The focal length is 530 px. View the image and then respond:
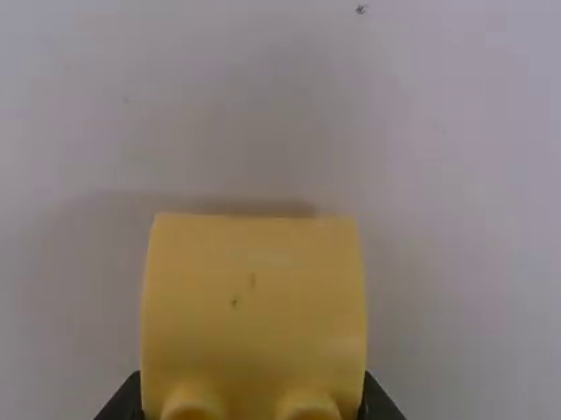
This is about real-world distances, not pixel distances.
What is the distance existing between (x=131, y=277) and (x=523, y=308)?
0.07m

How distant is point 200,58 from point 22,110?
0.03 m

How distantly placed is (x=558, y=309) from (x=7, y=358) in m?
0.10

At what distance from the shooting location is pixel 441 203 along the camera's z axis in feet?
0.31

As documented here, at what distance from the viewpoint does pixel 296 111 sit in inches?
3.56

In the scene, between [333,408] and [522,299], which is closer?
[333,408]

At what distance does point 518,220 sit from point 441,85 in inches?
1.07

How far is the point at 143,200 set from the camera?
9.4 centimetres

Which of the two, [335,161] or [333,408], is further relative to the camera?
[335,161]

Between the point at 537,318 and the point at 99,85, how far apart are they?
88 mm

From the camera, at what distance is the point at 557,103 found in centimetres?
9.1

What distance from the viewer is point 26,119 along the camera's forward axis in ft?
0.30

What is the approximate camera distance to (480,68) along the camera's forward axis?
90 mm

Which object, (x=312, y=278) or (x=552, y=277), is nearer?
(x=312, y=278)

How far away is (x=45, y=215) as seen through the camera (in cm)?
9.4

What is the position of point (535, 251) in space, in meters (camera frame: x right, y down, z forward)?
(0.045, 0.007, 0.096)

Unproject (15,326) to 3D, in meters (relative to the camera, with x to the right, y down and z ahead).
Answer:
(-0.052, 0.023, 0.099)

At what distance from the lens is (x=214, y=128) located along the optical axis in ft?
0.30

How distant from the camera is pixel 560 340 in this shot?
0.10m

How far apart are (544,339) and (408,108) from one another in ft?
0.16

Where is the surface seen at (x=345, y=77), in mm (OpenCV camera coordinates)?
(11, -22, 89)
